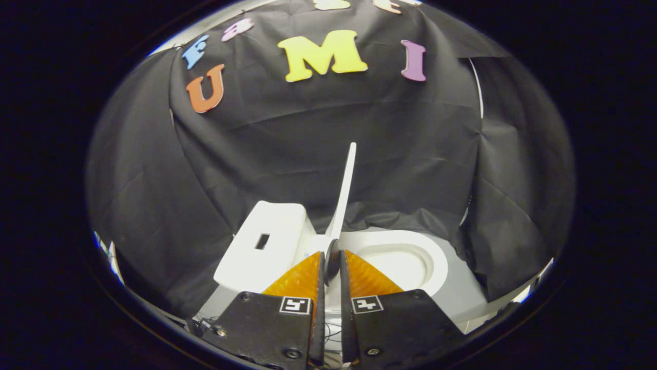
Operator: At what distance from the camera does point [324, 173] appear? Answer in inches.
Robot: 40.8 in.
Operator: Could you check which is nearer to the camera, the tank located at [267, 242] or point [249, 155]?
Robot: The tank located at [267, 242].
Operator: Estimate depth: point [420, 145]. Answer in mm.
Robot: 850 mm.
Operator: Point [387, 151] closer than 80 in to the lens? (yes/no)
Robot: Yes.
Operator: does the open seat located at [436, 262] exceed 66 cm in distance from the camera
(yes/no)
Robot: No.
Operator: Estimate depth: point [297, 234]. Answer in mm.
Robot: 442 mm.
